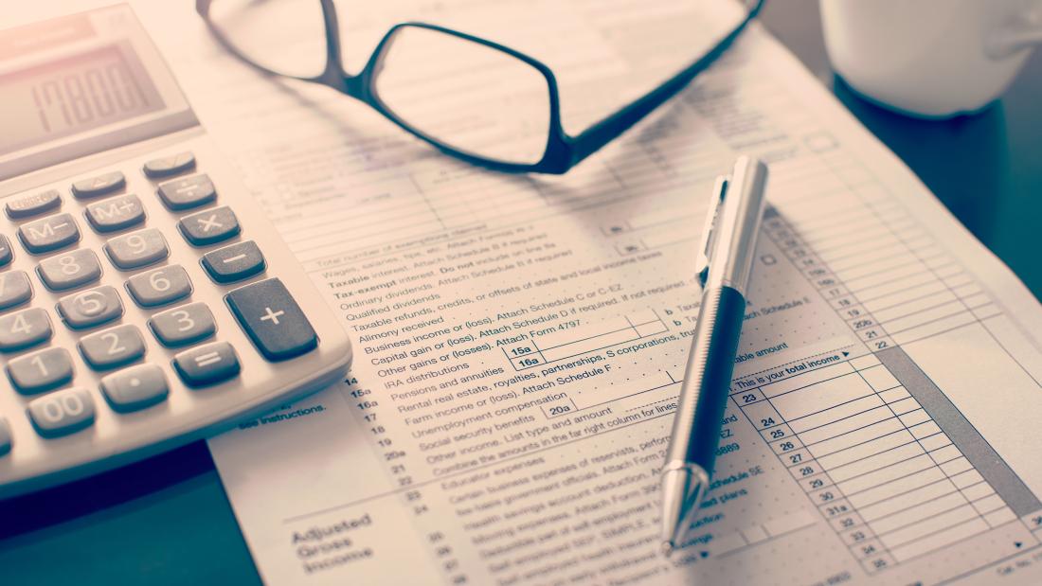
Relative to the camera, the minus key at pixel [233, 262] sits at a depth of 0.394 metres.
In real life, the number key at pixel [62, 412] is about 0.017 metres long.
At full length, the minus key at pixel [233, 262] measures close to 0.018 metres.
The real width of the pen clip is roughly 0.004 metres.
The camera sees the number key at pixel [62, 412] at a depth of 0.352 metres.
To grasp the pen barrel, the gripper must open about 0.013 metres.
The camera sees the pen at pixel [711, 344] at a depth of 0.392 metres.
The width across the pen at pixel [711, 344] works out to 0.013 metres.
